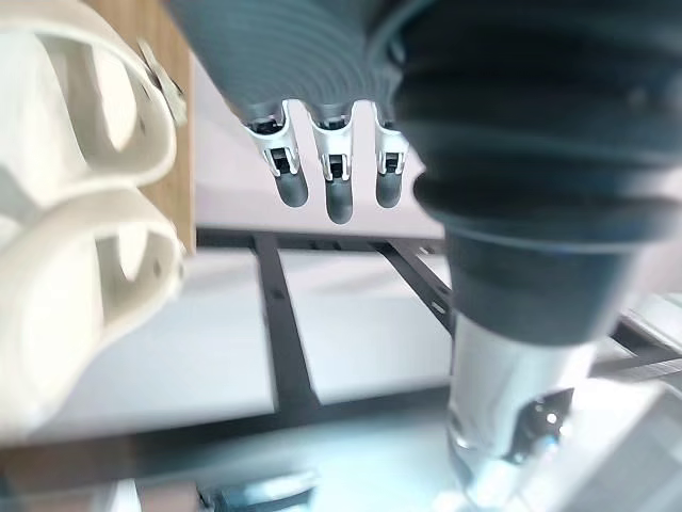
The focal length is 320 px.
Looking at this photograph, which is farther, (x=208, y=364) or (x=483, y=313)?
(x=208, y=364)

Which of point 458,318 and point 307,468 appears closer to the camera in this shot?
point 458,318

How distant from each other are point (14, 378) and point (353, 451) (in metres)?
0.16

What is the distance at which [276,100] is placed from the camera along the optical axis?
89mm

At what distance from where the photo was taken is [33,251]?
5.48 inches

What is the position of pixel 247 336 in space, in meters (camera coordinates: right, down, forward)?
(-0.070, 0.048, 0.217)

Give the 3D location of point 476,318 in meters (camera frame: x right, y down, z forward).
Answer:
(0.025, 0.010, 0.063)

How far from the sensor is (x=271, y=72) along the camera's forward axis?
76 millimetres

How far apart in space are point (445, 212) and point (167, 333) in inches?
8.24

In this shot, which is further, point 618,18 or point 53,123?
point 53,123

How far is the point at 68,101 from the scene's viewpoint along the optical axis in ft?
0.47

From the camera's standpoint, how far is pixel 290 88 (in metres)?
0.08

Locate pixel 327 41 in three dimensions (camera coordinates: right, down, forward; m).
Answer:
(-0.004, -0.044, 0.063)

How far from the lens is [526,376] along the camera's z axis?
0.195 feet

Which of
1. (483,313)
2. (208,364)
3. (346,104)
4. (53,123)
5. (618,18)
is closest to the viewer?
(618,18)

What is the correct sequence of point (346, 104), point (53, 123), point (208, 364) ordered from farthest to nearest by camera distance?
point (208, 364) → point (53, 123) → point (346, 104)

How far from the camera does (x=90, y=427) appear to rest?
0.14 meters

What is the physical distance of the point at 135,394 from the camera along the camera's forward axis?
0.16 metres

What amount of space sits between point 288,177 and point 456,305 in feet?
0.36

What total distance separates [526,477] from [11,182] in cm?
19.6

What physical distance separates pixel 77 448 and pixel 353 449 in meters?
0.12

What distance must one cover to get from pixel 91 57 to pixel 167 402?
0.16m

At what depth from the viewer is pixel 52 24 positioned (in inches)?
4.53
